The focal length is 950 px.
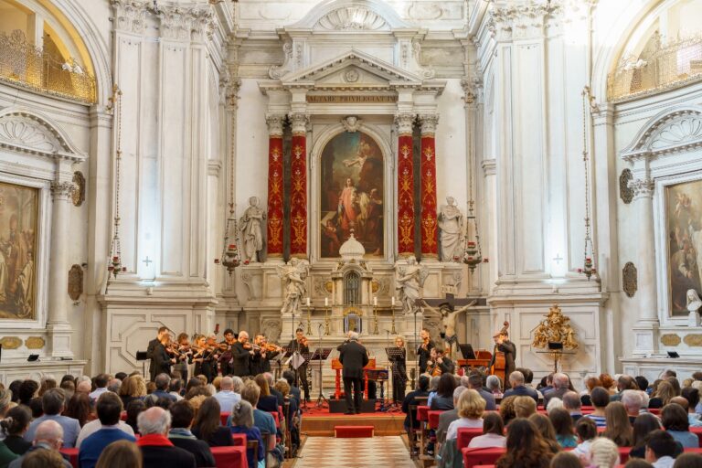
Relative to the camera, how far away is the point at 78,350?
2116 cm

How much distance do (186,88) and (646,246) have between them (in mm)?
11204

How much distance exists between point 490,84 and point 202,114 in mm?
8360

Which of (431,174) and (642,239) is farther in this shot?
(431,174)

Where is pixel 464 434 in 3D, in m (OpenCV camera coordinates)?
(1.02, 1.79, 8.51)

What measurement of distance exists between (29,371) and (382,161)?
12.8 m

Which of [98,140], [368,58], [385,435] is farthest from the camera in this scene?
[368,58]

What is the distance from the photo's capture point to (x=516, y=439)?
6316 mm

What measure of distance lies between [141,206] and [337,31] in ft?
29.9

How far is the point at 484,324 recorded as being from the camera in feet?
88.0

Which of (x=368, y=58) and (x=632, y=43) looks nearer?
(x=632, y=43)

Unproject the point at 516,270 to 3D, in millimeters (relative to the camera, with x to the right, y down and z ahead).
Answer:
(3952, 860, 22703)

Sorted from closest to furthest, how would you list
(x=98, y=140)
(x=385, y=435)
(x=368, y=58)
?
(x=385, y=435) → (x=98, y=140) → (x=368, y=58)

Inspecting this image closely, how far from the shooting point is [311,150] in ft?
92.6

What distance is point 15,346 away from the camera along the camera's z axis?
19.5 metres

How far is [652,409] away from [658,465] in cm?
467

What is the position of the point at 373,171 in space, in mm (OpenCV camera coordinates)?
(664, -1857, 28266)

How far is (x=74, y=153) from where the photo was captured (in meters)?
20.8

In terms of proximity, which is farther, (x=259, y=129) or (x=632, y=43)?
(x=259, y=129)

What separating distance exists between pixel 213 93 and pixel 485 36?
768 cm

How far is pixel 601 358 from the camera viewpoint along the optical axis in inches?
845

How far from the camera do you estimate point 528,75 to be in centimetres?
2300

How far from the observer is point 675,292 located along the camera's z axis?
20297 mm
